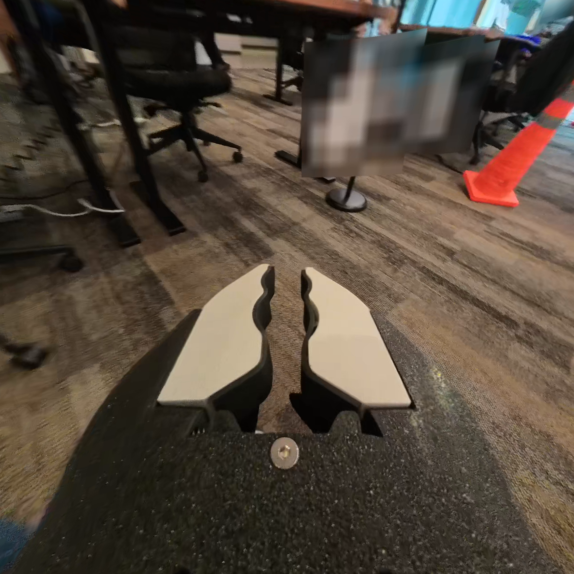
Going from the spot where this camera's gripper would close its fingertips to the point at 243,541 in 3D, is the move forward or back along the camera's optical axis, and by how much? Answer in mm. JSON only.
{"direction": "back", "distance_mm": 105}

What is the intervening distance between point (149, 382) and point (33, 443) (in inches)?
30.73

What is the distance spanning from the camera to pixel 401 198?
60.54 inches

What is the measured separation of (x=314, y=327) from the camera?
0.284 ft

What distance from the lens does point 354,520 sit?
0.041 metres

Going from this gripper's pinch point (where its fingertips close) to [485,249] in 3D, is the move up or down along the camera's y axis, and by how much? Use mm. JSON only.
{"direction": "up", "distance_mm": 183}

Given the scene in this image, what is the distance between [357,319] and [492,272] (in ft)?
4.491

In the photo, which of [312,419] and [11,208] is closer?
[312,419]

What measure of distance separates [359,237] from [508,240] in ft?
2.777

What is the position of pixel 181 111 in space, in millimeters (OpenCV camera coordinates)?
(-613, -1016, 1398)

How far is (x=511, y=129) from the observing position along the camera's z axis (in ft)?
10.491

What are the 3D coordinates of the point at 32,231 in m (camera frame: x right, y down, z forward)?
(-1.099, -0.239, 1.038)

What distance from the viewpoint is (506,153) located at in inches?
56.98

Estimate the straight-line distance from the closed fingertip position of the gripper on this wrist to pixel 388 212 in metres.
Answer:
1.458

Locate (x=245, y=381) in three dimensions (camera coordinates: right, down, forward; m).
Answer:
(-0.012, 0.027, 0.068)

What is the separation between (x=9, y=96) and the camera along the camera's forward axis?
2.347 metres

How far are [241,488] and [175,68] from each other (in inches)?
81.04

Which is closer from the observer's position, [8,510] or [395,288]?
[8,510]

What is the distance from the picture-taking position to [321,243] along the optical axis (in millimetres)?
1138

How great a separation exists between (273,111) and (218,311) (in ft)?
11.242

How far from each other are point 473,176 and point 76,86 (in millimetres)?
3899

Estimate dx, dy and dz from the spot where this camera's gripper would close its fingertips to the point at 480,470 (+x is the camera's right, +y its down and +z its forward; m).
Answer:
(0.041, 0.048, -0.093)

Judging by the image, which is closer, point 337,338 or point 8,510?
point 337,338

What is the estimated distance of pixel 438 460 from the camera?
0.052 meters

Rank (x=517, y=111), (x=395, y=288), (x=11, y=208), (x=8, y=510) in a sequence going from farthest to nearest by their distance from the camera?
(x=517, y=111) → (x=11, y=208) → (x=395, y=288) → (x=8, y=510)

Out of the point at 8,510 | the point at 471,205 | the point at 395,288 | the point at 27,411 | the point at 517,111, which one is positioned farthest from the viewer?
the point at 517,111

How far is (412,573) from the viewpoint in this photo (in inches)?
1.43
